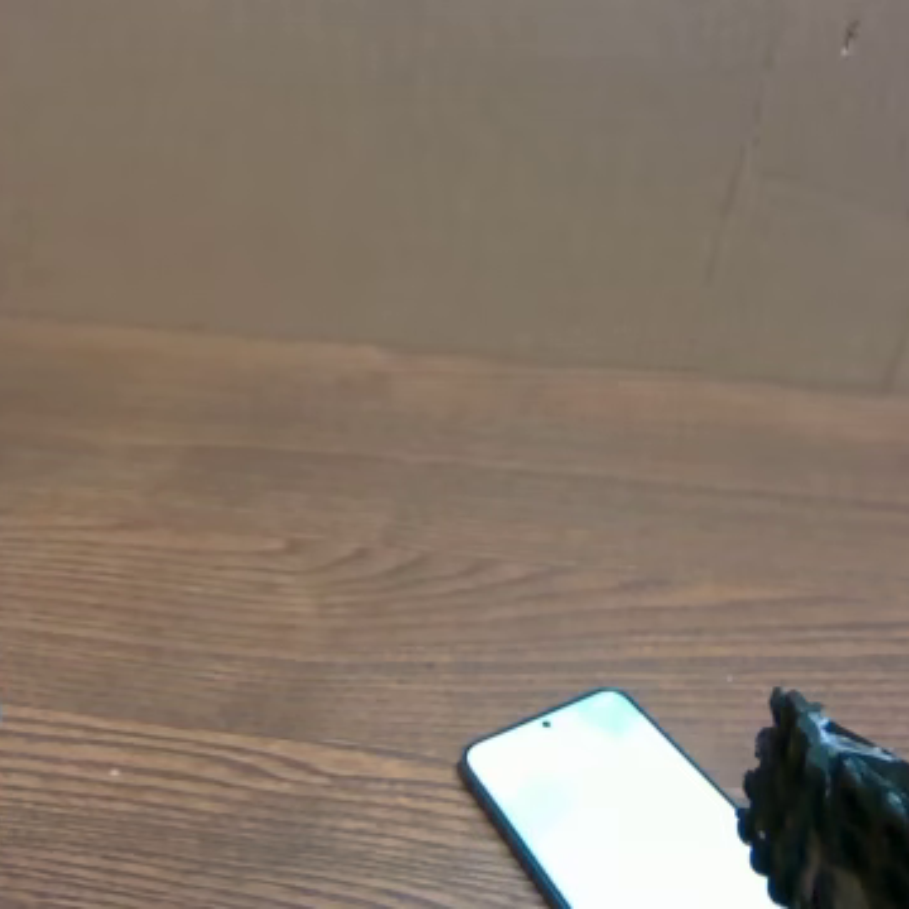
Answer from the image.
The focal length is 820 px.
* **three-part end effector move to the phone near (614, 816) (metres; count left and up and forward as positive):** -0.079, -0.154, +0.120
